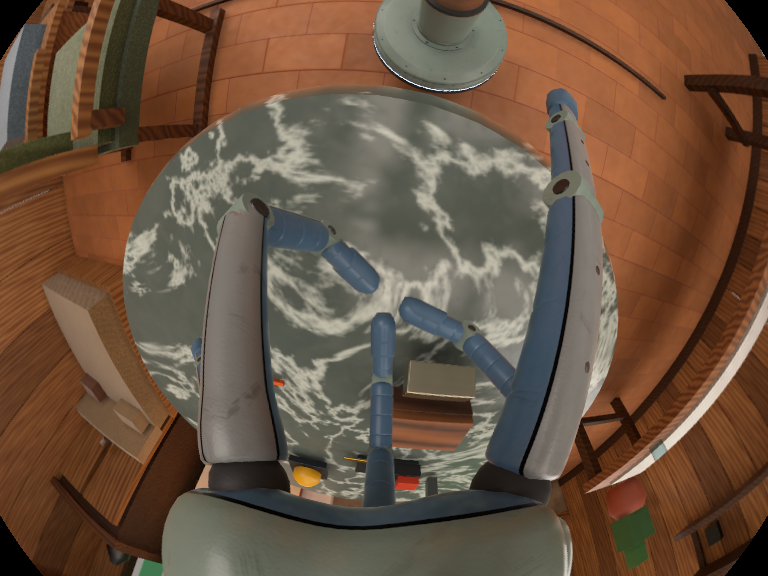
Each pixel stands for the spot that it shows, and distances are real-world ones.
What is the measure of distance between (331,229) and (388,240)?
0.213 metres

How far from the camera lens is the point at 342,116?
0.841ft

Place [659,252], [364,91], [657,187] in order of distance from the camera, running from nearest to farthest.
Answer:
[364,91]
[657,187]
[659,252]

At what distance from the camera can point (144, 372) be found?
1502 millimetres

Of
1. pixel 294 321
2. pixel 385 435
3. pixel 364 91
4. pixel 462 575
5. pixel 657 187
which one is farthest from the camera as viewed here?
pixel 657 187

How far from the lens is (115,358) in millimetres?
1191

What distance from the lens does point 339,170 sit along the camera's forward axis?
28.8cm

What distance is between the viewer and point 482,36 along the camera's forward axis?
534 mm

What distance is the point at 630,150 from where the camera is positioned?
821 mm

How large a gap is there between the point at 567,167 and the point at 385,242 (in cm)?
27.4

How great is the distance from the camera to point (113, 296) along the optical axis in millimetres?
1158

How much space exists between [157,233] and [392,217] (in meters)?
0.395

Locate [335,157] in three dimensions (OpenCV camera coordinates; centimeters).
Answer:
(-5.6, -15.0, 28.0)

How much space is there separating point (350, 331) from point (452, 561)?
0.387 meters

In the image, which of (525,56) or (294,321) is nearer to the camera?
(294,321)

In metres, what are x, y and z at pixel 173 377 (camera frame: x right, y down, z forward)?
(-0.555, 0.236, 0.530)

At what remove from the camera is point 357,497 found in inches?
31.71

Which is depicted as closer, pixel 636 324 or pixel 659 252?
pixel 659 252

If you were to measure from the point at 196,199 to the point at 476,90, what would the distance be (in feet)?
3.486

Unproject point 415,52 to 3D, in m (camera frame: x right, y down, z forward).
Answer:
(0.095, -0.711, 0.589)

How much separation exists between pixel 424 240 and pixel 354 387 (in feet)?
0.963

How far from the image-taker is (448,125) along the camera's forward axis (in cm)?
25.4
